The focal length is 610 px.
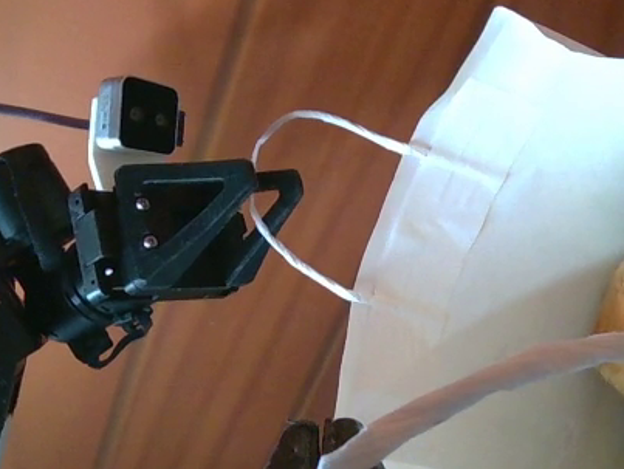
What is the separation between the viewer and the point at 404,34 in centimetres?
55.2

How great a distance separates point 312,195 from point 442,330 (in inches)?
13.64

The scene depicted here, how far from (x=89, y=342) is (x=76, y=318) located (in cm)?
2.2

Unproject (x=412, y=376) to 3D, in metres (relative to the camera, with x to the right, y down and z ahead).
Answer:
(0.044, 0.063, 0.265)

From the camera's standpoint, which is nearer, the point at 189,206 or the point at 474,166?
the point at 474,166

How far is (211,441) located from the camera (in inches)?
28.68

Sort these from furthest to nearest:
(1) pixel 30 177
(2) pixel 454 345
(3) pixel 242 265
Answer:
(1) pixel 30 177
(3) pixel 242 265
(2) pixel 454 345

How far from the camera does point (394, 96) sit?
57.5cm

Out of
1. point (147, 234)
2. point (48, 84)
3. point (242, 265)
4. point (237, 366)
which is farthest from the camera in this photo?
point (237, 366)

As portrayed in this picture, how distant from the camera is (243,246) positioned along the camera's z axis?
1.114 ft

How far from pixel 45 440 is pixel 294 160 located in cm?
43.9

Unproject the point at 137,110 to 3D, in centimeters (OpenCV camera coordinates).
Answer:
(-10.1, -7.1, 34.9)

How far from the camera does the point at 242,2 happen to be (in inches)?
20.31

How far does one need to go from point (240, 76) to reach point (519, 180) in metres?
0.332

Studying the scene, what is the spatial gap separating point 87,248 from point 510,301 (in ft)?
0.694

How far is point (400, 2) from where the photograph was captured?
539mm

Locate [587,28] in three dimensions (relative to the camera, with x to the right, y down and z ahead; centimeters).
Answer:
(26.3, -19.6, 57.7)

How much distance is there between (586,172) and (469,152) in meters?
0.052

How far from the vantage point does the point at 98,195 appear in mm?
319

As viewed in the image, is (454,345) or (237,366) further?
(237,366)

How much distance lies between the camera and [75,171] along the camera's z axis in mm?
551

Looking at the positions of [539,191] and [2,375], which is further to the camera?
[2,375]

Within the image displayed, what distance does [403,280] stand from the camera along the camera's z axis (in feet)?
0.921
